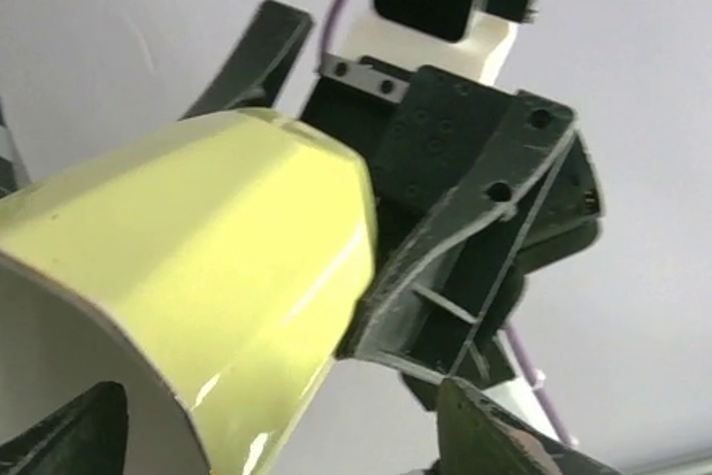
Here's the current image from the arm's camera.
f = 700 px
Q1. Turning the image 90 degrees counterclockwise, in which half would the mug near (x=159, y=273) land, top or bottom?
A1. bottom

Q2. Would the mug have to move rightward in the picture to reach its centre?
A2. yes

